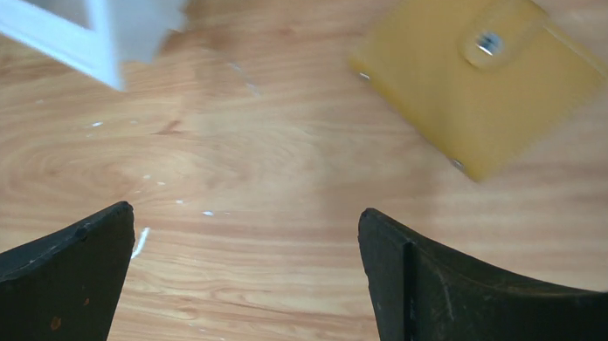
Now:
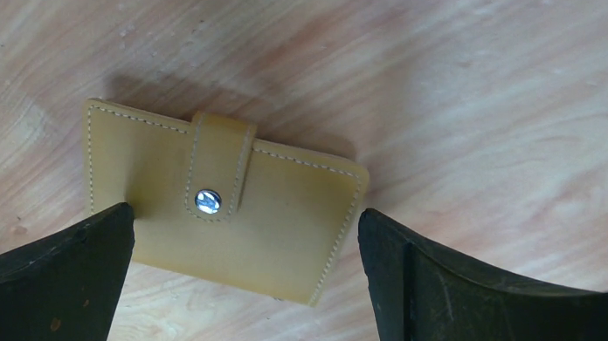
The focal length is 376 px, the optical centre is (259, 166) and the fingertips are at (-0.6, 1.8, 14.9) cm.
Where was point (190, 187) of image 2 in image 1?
[484, 29]
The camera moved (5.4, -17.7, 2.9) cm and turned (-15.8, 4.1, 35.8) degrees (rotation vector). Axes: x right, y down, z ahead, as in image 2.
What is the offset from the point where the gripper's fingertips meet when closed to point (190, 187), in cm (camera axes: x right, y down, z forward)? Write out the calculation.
In image 1: (484, 29)
Lens distortion: small
Without the rotation = (484, 29) rotated by (15.8, -4.1, -35.8) degrees = (316, -217)
Disparity in y = -217 - 187 = -404 px
Pixels from centre = -217 - 166 = -383 px
Depth = (focal length · move down - pixels from centre · move ahead) / disparity = (376 · (-17.7) - (-383) · 2.9) / (-404) = (-6655.2 - (-1110.7)) / (-404) = -5544.5 / (-404) = 13.7 cm
Right of the camera = (x - centre x) · depth / focal length = (190 - 259) · 13.7 / 376 = -2.5 cm
Down from the camera = (y - centre y) · depth / focal length = (187 - 166) · 13.7 / 376 = 0.8 cm
From the fingertips = (right, down, depth) - fingertips = (-2.5, 0.8, 13.7) - (-0.6, 1.8, 14.9) = (-1.9, -1.0, -1.2) cm
Between the fingers? maybe
